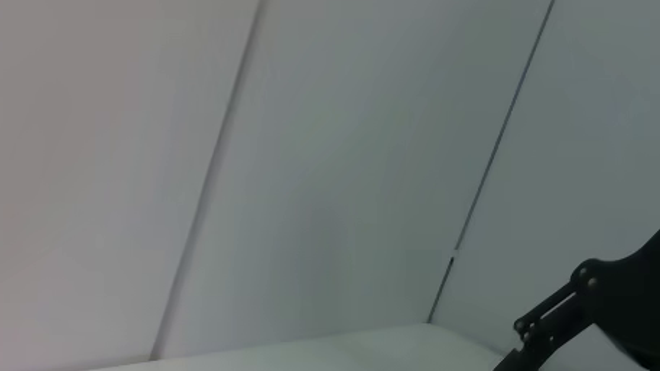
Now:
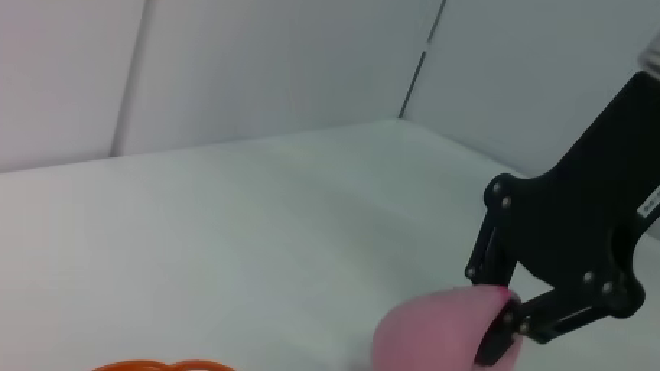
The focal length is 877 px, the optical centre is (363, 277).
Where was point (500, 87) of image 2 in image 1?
[524, 293]
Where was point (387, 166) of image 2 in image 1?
[415, 368]
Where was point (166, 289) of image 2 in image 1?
out of view
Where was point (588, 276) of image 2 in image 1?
moved
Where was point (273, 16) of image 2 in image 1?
[308, 230]
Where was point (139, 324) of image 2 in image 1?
out of view
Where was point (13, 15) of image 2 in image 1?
[72, 234]
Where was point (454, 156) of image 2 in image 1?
[481, 358]
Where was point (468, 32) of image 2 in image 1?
[492, 242]
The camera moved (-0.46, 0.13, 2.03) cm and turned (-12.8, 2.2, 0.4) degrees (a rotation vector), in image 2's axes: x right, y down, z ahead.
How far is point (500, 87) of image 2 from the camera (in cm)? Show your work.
Match in image 1: (524, 293)
Lens distortion: small
With the camera's turn undone = (524, 293) rotated by (12.8, -2.2, -0.4) degrees = (492, 94)
Disparity in x = 492 − 500 = -8 px, too small to triangulate
Depth by eye ≈ 84.7 cm
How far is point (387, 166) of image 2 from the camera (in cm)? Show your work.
Match in image 1: (415, 368)
Lens distortion: small
With the camera's turn undone = (415, 368) rotated by (12.8, -2.2, -0.4) degrees = (381, 171)
Disparity in x = 381 − 387 = -6 px, too small to triangulate
Depth by eye ≈ 72.9 cm
